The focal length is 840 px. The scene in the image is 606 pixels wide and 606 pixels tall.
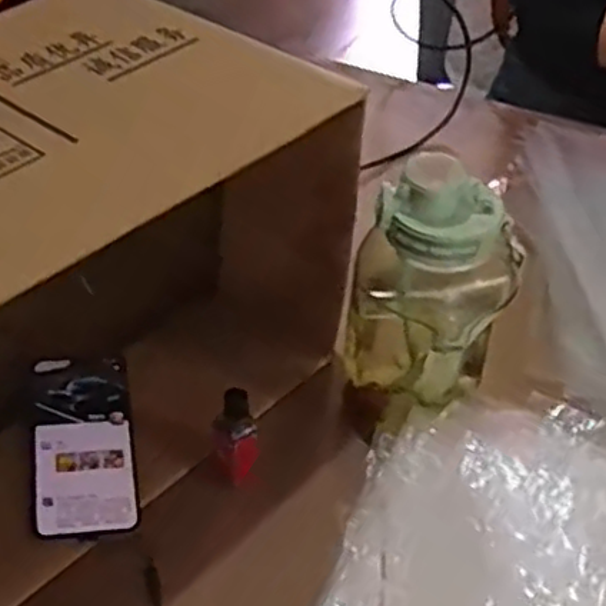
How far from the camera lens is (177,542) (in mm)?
574

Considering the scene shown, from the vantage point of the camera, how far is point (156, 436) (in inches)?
25.14

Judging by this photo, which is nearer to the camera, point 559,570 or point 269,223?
point 559,570

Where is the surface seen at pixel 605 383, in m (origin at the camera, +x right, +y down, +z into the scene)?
(0.245, 0.069, 0.717)

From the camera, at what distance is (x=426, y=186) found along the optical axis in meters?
0.554

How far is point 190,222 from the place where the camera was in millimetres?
682

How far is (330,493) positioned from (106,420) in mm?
178

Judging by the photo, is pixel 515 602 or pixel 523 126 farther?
pixel 523 126

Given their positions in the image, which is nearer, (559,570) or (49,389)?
(559,570)

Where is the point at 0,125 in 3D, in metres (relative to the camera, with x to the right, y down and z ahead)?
(-0.190, -0.110, 0.526)

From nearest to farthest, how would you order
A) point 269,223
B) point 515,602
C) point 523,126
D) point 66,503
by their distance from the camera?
1. point 515,602
2. point 66,503
3. point 269,223
4. point 523,126

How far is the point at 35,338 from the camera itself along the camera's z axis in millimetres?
603

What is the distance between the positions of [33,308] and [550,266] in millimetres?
474

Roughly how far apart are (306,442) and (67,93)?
0.305 metres

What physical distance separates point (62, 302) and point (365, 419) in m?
0.247

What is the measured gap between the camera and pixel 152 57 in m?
0.595

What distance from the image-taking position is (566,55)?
1203 millimetres

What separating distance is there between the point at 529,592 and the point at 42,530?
1.056 ft

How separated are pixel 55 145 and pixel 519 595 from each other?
39.8 centimetres

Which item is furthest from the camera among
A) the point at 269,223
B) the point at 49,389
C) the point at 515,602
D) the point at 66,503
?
the point at 269,223

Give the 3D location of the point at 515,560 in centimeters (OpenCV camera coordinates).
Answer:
(13.3, 16.4, 53.5)

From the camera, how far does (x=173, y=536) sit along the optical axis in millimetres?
576

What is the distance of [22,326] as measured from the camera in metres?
0.582
